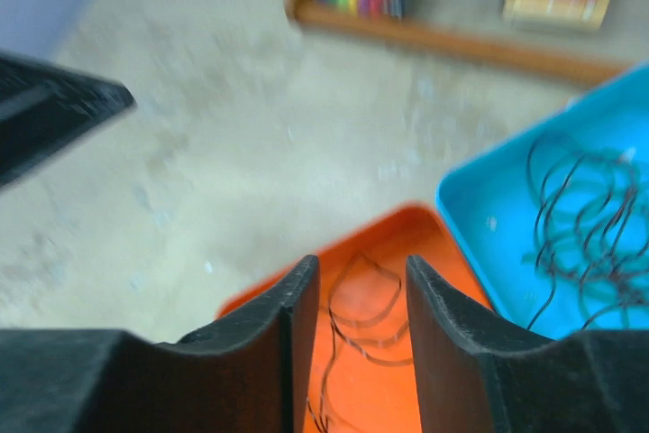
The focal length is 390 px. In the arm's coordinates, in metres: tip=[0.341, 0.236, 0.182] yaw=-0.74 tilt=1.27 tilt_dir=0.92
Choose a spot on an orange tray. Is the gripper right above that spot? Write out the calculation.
Orange tray: pixel (368, 397)
Spot straight below the gripper: (423, 318)
Error right in the image ≈ -0.044 m
Error up in the image ≈ -0.057 m
Image right, in the arm's axes = (cos(yaw), sin(yaw)) = (cos(-0.74), sin(-0.74)) = (0.738, -0.674)
Image up, in the arm's axes = (-sin(yaw), cos(yaw)) = (0.674, 0.738)
Move = error right * image right + error up * image up = -0.044 * (0.738, -0.674) + (-0.057) * (0.674, 0.738) = (-0.071, -0.012) m
New position = tip + move = (0.341, 0.236) + (-0.071, -0.012) = (0.270, 0.224) m
Distance to move = sqrt((-0.071)^2 + (-0.012)^2) = 0.072 m
Lined up (within 0.02 m)? 0.072 >= 0.02, so no
